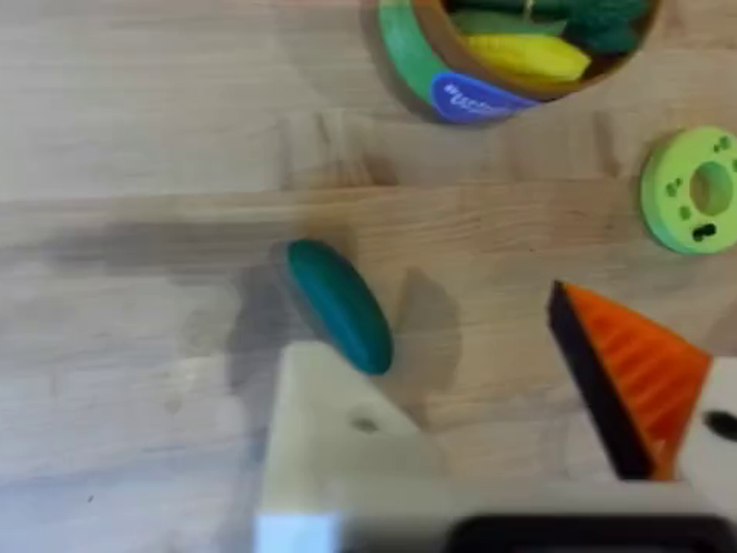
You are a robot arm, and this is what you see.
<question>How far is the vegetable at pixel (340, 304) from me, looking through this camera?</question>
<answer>That's 30.9 centimetres.</answer>
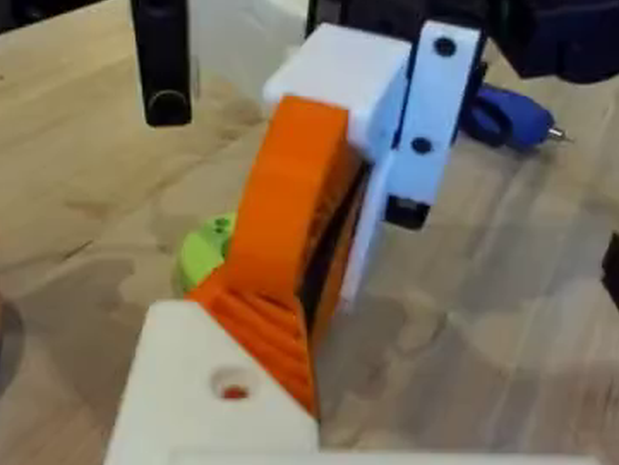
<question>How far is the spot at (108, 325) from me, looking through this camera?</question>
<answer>That's 37.0 centimetres.</answer>
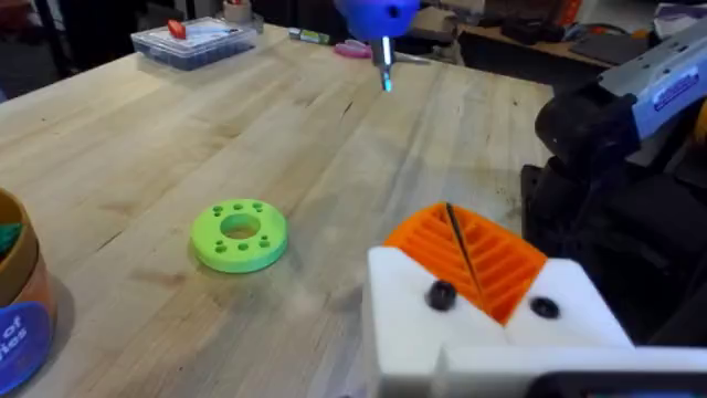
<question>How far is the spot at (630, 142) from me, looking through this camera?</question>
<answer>That's 37.7 centimetres.</answer>
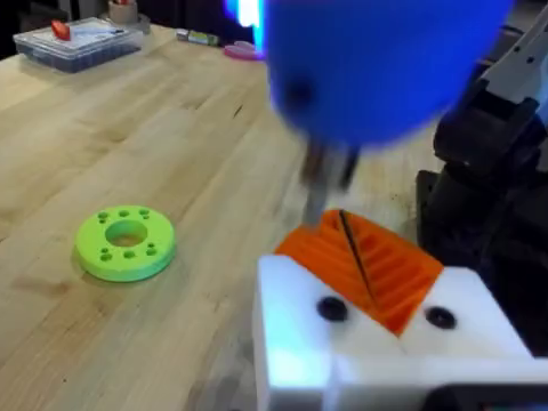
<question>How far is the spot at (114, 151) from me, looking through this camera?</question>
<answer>That's 51.5 centimetres.</answer>
